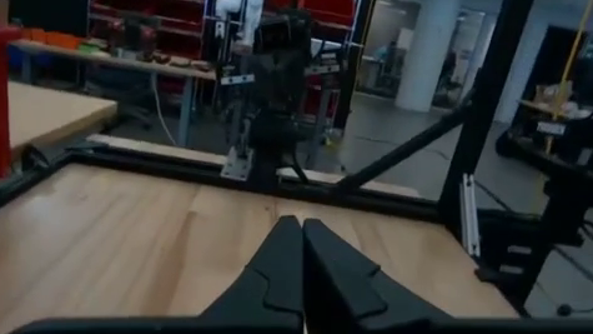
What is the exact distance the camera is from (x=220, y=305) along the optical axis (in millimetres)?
61

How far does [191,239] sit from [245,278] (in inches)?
20.90

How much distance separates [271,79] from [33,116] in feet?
1.992

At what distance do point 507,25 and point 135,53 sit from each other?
9.103ft

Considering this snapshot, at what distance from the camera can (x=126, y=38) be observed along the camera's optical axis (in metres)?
2.948

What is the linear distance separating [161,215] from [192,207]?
2.42 inches

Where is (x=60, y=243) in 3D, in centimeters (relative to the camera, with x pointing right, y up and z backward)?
(-30.4, -9.8, -50.0)

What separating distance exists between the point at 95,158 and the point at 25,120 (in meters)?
0.202

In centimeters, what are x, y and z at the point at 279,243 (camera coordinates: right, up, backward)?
(-0.4, -1.7, -8.8)

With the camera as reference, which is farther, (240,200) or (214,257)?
(240,200)

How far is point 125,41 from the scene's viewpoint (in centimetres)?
294.8

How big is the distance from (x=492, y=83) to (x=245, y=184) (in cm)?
48.2

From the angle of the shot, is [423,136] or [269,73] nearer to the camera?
[269,73]

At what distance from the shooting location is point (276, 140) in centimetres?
73.7

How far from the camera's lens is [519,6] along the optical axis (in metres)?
0.688

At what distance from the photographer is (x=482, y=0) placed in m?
5.610

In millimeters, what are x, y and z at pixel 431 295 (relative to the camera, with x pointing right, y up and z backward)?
(185, -177, -566)

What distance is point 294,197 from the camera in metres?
0.784

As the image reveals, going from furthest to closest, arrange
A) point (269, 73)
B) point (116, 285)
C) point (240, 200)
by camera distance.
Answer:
1. point (240, 200)
2. point (269, 73)
3. point (116, 285)

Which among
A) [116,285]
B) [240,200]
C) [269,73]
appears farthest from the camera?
[240,200]

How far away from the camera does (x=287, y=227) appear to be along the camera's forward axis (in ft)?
0.326

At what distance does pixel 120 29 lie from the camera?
2.964 m

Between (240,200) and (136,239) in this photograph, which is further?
(240,200)
